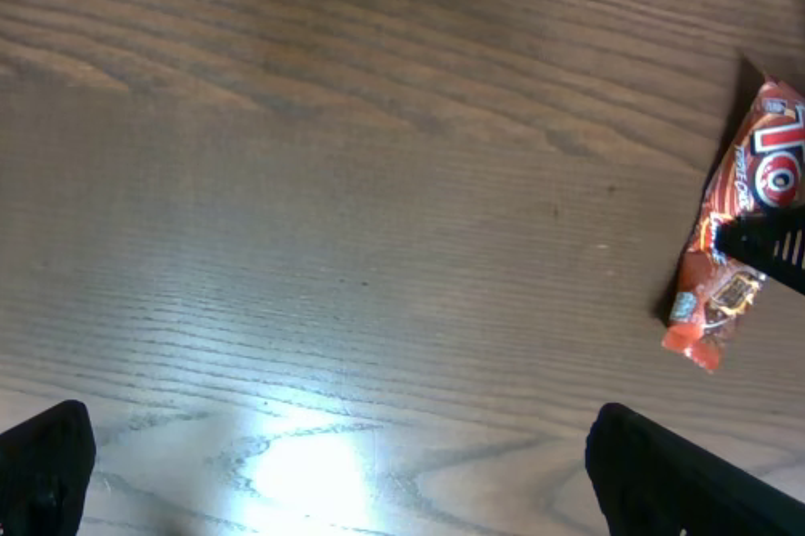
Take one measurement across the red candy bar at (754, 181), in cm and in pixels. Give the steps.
Physical size ≈ 17.4 cm
Edge pixels: (689, 357), (790, 86)
Size in the image = √((790 − 689)² + (357 − 86)²) = 289 px
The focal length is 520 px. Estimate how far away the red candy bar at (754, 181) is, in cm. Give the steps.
Distance = focal length × physical size / size in the image = 520 × 17.4 / 289 = 31.3 cm
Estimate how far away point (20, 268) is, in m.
0.292
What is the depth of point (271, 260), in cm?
30.5
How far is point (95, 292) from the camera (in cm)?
29.8
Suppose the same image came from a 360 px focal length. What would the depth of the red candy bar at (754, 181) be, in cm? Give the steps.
Distance = focal length × physical size / size in the image = 360 × 17.4 / 289 = 21.7 cm
